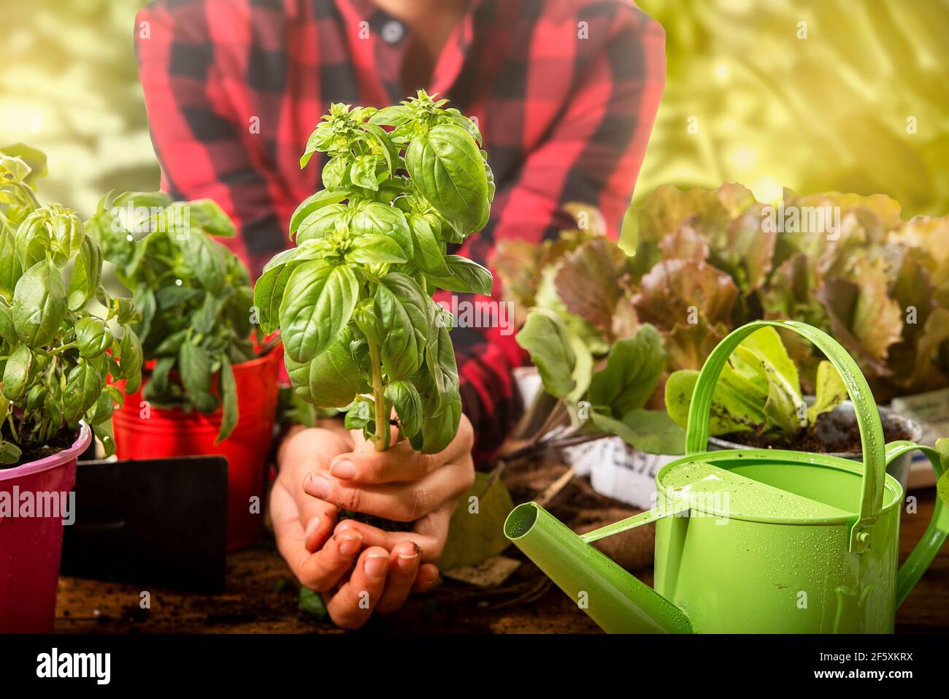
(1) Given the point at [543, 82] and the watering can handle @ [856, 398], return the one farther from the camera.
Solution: Probably the point at [543, 82].
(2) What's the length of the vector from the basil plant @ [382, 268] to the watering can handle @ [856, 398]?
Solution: Straight line: 0.32 m.
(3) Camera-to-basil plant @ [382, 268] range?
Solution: That's 0.86 m.
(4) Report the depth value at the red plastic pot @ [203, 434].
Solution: That's 1.10 m.
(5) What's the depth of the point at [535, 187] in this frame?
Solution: Around 1.48 m.
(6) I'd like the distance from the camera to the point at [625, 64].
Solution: Somewhere near 1.53 m.
